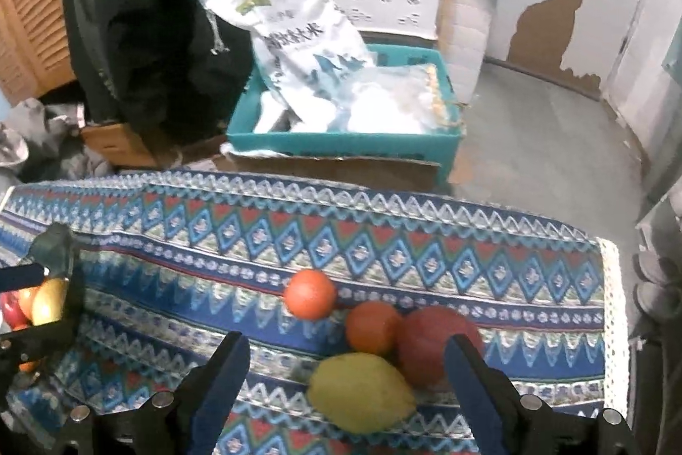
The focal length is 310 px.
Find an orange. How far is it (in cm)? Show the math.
Position in the image: (372, 324)
Edges: (346, 319), (396, 334)
Size in pixels = √((396 - 346)² + (334 - 319)²) = 52 px
Actual size ≈ 4.3 cm
Depth = focal length × actual size / size in pixels = 310 × 4.3 / 52 = 25.6 cm
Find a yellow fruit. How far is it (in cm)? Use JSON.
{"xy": [357, 390], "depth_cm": 20.7}
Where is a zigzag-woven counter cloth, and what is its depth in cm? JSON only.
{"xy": [189, 258], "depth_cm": 31.1}
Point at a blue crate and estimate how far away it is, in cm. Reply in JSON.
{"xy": [439, 146], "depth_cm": 41.5}
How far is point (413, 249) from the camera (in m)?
0.304
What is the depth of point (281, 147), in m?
0.437
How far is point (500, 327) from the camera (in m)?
0.271
